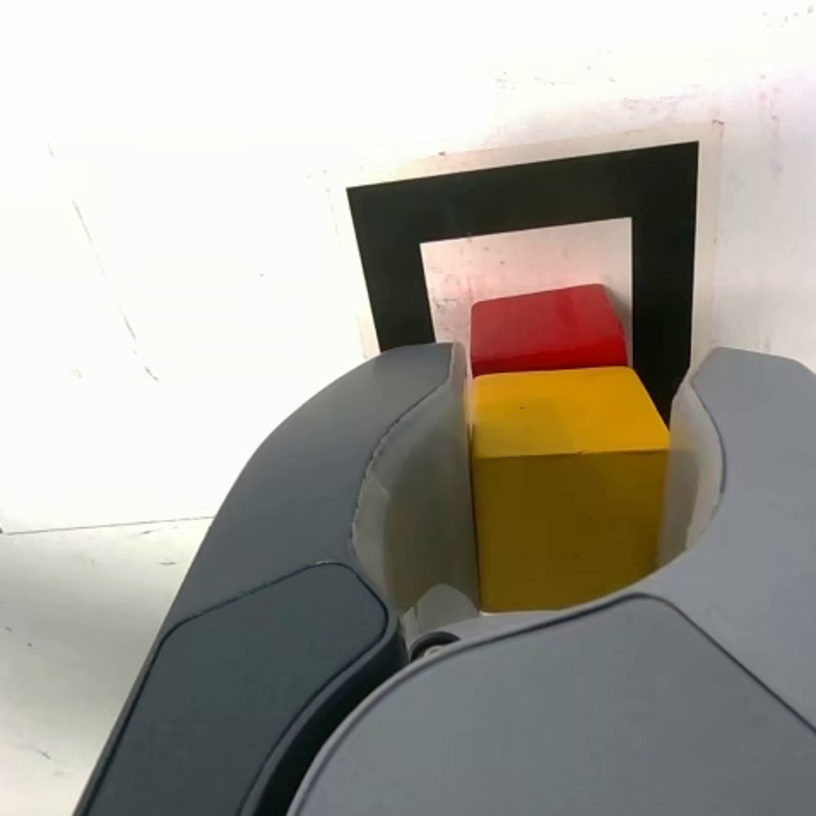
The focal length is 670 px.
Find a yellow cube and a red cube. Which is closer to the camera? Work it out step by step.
Yellow cube: at (568, 490), depth ≈ 12.0 cm
Red cube: at (548, 327), depth ≈ 17.7 cm
Comparison: 12.0 < 17.7
Closer to the camera: yellow cube
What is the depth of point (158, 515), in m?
0.249
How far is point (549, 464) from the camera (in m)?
0.120
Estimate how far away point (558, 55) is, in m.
0.170
